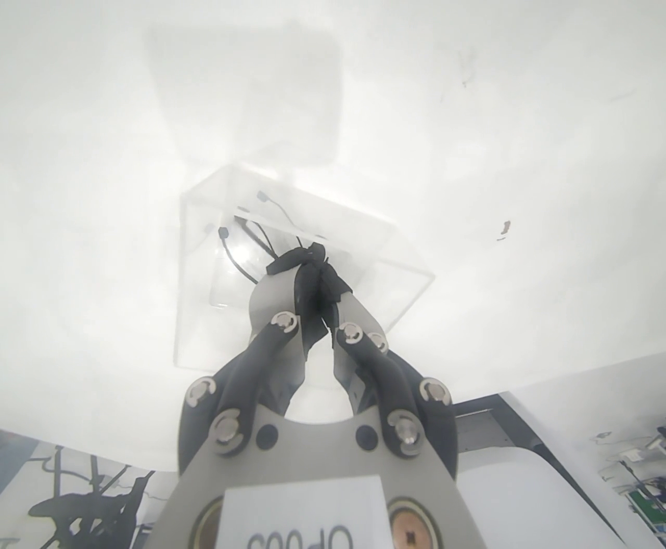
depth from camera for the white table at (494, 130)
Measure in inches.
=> Around 4in.
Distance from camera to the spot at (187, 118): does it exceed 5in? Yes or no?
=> No.
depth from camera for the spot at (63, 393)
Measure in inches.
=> Around 8in.
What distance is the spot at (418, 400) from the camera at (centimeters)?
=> Around 7cm.
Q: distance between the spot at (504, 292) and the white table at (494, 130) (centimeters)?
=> Around 11cm.
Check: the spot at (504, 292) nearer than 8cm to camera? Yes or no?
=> No.
